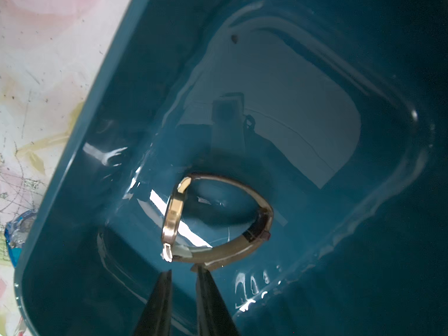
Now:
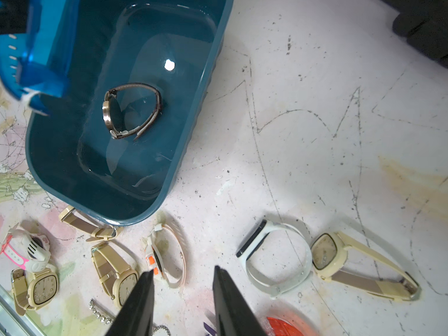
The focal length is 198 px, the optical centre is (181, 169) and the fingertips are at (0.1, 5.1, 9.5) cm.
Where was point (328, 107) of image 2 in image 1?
out of view
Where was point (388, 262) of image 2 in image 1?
out of view
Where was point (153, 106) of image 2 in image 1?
[250, 226]
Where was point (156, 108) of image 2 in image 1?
[256, 235]
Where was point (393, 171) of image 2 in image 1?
out of view
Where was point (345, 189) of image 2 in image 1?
out of view
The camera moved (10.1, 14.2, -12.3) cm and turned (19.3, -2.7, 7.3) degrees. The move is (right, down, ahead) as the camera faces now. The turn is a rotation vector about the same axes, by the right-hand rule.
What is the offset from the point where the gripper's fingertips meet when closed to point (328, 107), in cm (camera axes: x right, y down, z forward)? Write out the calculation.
Match in image 1: out of view, so can't triangulate
Depth by eye ≈ 19.7 cm
Right of the camera ≈ 14.6 cm
Down from the camera ≈ -5.7 cm
Offset = (right, down, depth) - fingertips = (14.6, -5.7, 19.7) - (0.1, 5.1, 9.5) = (14.5, -10.8, 10.2) cm
Is that point where the fingertips would close? no
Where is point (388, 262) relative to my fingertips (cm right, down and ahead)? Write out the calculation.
Match in image 1: out of view, so can't triangulate
Depth by eye ≈ 16.6 cm
Right of the camera ≈ 17.4 cm
Down from the camera ≈ 7.3 cm
Offset = (right, down, depth) - fingertips = (17.4, 7.3, 16.6) - (0.1, 5.1, 9.5) = (17.3, 2.2, 7.1) cm
Is that point where the fingertips would close? no
